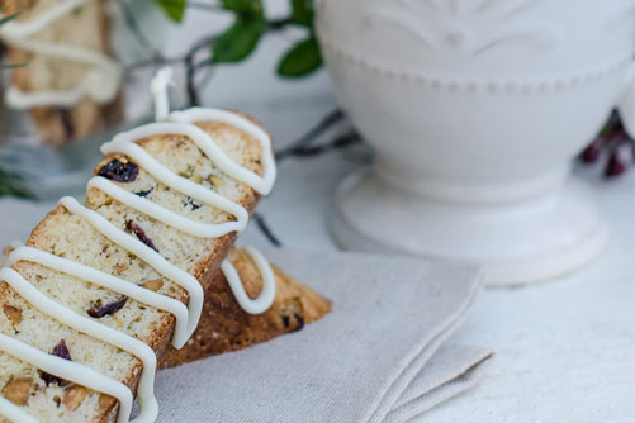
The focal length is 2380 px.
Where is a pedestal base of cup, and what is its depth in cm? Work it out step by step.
Position in the image: (473, 227)
Edges: (331, 217), (605, 241)
Span in the image = √((605 − 331)² + (241 − 217)²) = 275 px
Actual span ≈ 6.8 cm
Depth = focal length × actual span / span in the image = 2380 × 6.8 / 275 = 58.9 cm
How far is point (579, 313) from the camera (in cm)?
57.0
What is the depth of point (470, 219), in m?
0.59
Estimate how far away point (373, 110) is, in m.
0.58
